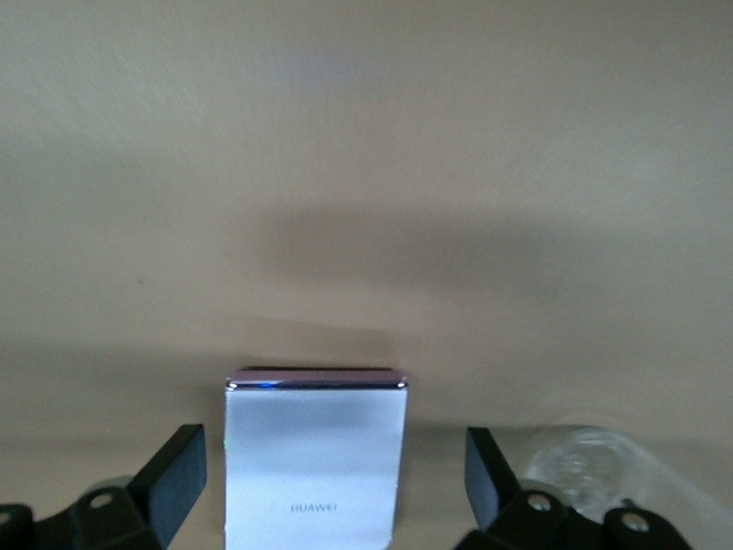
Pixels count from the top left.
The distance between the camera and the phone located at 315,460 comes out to 0.19 meters.
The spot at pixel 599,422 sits 0.21 meters from the camera.
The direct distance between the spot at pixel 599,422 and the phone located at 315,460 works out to 0.14 meters.
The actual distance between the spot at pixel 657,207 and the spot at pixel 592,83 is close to 0.06 meters.
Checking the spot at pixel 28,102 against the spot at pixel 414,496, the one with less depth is the spot at pixel 28,102.
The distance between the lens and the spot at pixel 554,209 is 0.19 meters.
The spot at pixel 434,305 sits 0.19 meters from the camera.
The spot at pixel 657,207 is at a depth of 0.19 meters.
